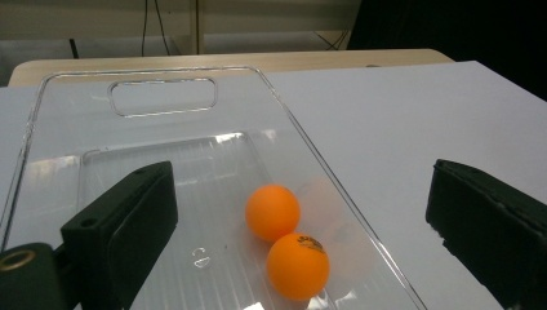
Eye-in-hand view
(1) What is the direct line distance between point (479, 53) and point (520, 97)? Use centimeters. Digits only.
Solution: 64.3
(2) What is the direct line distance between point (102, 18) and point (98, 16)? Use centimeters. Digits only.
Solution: 1.6
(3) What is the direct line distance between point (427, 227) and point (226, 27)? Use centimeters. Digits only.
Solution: 147.4
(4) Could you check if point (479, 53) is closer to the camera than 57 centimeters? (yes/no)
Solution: no
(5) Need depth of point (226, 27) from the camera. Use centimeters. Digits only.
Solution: 147.0
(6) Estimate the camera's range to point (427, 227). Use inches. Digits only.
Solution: 10.0
